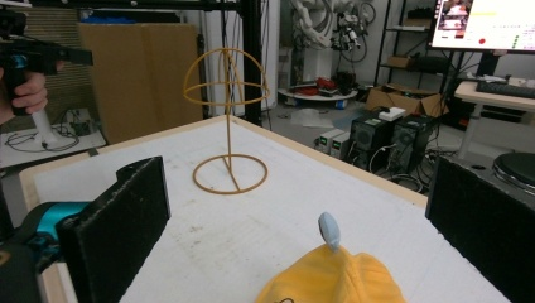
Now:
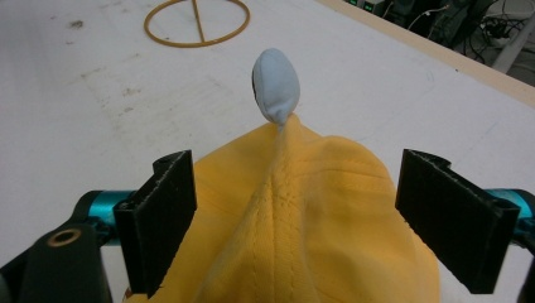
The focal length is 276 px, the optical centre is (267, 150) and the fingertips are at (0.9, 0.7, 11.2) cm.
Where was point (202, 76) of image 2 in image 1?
[244, 215]
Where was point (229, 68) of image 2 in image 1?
[262, 209]
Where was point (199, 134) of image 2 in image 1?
[254, 258]
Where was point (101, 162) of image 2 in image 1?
[187, 283]
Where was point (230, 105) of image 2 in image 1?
[269, 236]
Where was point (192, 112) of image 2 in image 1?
[244, 243]
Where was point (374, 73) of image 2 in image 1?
[361, 209]
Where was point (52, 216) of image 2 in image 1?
out of view
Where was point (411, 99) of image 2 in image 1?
[390, 225]
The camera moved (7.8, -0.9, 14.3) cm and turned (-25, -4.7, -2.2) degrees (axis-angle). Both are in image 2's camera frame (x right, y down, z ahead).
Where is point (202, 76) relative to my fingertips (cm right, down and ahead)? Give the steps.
Same point in image 1: (244, 215)
Lens distortion: small
With the camera's turn undone = (244, 215) rotated by (25, 4.7, 2.2) degrees = (267, 92)
Parallax in x = 267 - 202 = 65 px
Pixels from centre = 267 - 267 = 0 px
Depth = (focal length * move right - pixels from centre * move ahead) / parallax = (276 * 7.8 - 0 * 14.3) / 65 = (2152.8 - 0) / 65 = 2152.8 / 65 = 33.1 cm
Right of the camera: about -7.9 cm
Down from the camera: about -9.0 cm
Offset = (right, down, depth) - fingertips = (-7.9, -9.0, 33.1) - (0.9, 0.7, 11.2) = (-8.8, -9.7, 21.9) cm
Would the fingertips close on that exact spot? no
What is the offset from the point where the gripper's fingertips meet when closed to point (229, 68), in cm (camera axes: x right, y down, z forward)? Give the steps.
Same point in image 1: (262, 209)
Lens distortion: small
With the camera's turn undone = (262, 209) rotated by (25, 4.7, 2.2) degrees = (285, 87)
Parallax in x = 285 - 229 = 56 px
Pixels from centre = 285 - 267 = 18 px
Depth = (focal length * move right - pixels from centre * move ahead) / parallax = (276 * 7.8 - 18 * 14.3) / 56 = (2152.8 - 257.4) / 56 = 1895.4 / 56 = 33.8 cm
Right of the camera: about -4.8 cm
Down from the camera: about -10.1 cm
Offset = (right, down, depth) - fingertips = (-4.8, -10.1, 33.8) - (0.9, 0.7, 11.2) = (-5.7, -10.8, 22.6) cm
Would the fingertips close on that exact spot? no
